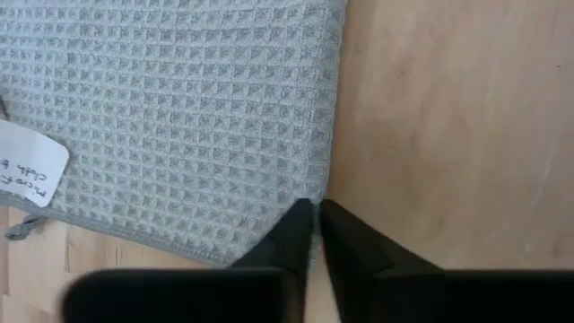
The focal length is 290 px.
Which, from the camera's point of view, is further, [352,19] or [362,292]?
[352,19]

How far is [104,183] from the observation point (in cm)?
14.0

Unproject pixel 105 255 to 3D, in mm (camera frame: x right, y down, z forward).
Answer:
(-97, 48, 152)

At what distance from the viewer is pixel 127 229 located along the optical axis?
0.458ft

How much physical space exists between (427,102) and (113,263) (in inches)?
6.56

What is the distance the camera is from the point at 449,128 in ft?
0.34

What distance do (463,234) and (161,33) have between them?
0.483 feet

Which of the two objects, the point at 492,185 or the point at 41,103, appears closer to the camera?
the point at 492,185

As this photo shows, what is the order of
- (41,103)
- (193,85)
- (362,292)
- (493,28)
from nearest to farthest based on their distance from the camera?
(362,292)
(493,28)
(193,85)
(41,103)

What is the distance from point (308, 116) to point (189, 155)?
56mm

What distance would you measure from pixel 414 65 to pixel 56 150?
0.558ft

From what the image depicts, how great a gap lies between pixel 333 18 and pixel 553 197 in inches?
3.92

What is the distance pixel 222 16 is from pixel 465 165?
11.0 cm

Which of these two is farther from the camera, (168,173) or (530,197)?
(168,173)

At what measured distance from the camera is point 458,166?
0.344ft

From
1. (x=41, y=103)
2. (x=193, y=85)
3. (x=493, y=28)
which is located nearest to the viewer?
(x=493, y=28)

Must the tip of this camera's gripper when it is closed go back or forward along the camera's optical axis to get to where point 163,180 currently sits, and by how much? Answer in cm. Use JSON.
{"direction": "forward", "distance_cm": 2.3}

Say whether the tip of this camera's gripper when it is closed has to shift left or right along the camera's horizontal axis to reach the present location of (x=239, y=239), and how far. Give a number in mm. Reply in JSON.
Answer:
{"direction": "left", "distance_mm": 31}

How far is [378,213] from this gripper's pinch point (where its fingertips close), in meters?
0.03

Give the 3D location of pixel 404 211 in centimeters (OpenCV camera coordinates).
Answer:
(4.4, 1.8, 11.2)

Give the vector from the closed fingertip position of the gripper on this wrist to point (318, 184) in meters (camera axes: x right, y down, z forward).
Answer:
(0.001, -0.011, 0.004)

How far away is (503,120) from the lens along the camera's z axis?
0.327 feet

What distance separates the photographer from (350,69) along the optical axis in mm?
111

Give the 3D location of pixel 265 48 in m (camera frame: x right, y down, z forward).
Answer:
(-0.010, -0.045, 0.114)

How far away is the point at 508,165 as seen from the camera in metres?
0.10

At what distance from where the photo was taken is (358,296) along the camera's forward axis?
0.07 meters

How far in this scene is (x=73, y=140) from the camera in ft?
0.47
